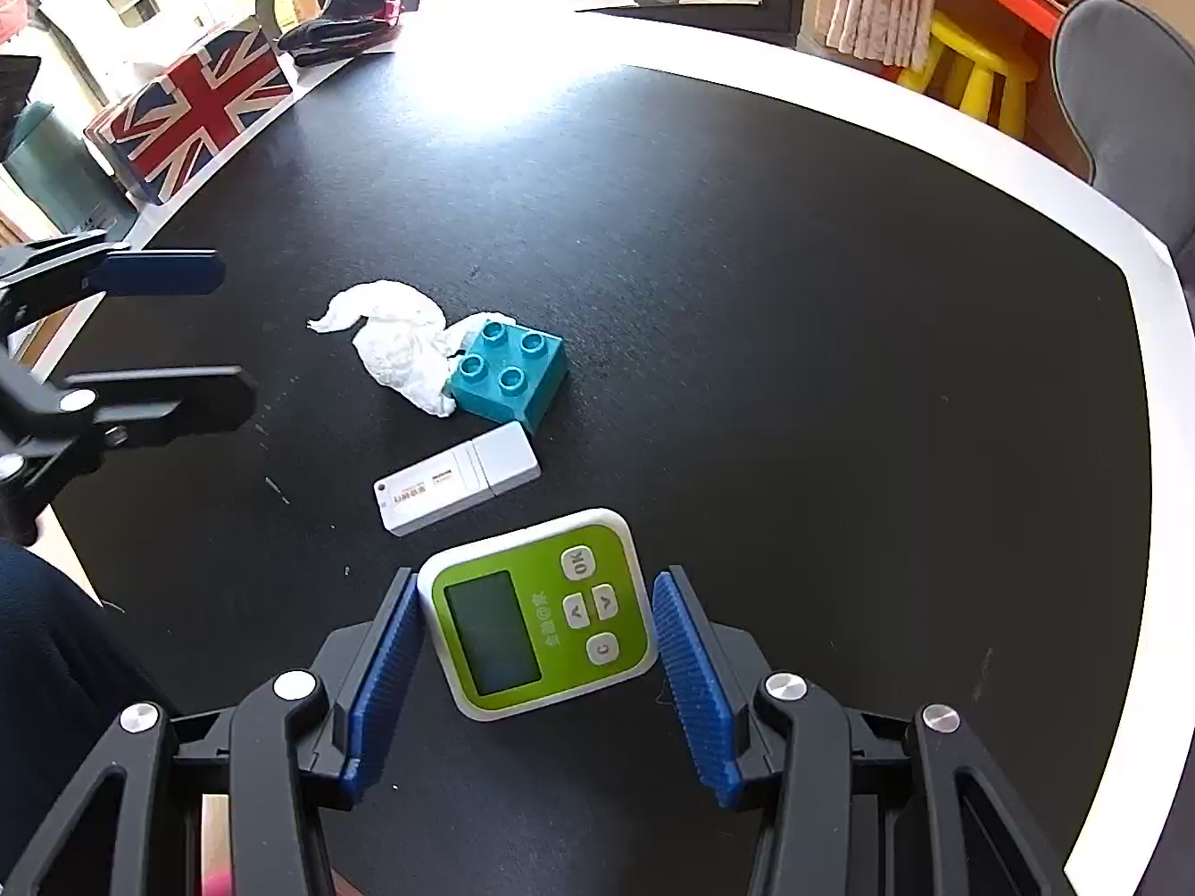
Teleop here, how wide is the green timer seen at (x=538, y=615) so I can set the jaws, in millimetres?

I'd put it at 46 millimetres.

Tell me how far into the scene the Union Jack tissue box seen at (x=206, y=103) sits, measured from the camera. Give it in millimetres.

Roughly 332 millimetres.

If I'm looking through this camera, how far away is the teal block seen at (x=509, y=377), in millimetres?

I'd estimate 185 millimetres.

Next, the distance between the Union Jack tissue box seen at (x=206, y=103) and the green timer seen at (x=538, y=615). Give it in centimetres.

It's about 47.8 centimetres.

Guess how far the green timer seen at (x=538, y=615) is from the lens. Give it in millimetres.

It's about 112 millimetres away.

